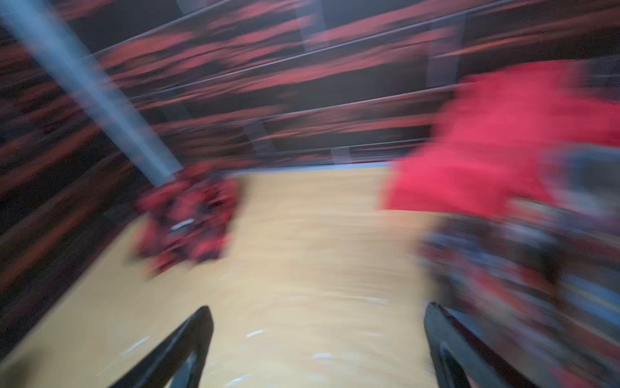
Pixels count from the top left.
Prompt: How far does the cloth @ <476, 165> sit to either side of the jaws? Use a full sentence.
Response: The side-to-side move that centers the gripper on the cloth @ <476, 165> is 21.6 cm to the right.

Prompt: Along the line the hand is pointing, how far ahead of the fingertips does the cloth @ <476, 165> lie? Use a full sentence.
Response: The axial distance from the jaws to the cloth @ <476, 165> is 20.3 cm.

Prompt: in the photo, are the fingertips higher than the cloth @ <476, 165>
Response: No.

